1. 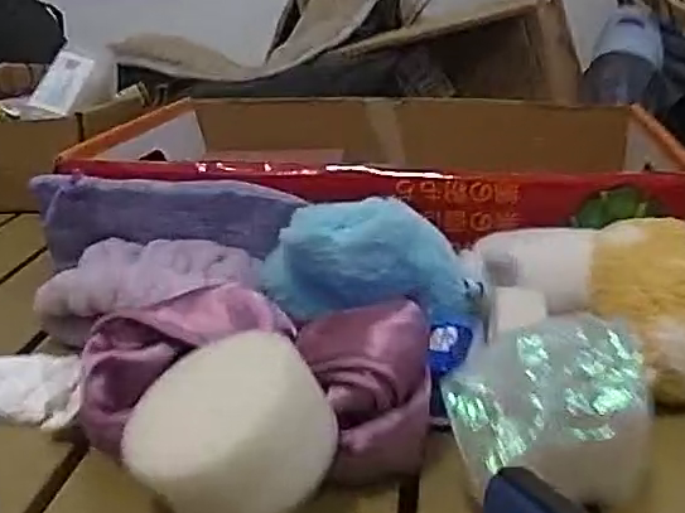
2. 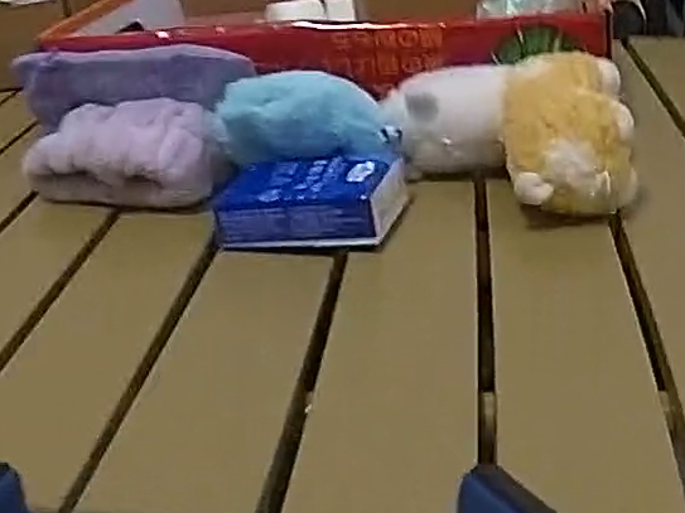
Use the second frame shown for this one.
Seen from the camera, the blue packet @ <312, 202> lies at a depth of 39.3 cm.
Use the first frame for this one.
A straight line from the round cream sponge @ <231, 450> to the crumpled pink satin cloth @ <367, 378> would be 5.3 cm long.
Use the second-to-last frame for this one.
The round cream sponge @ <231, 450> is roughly 5.9 cm across.
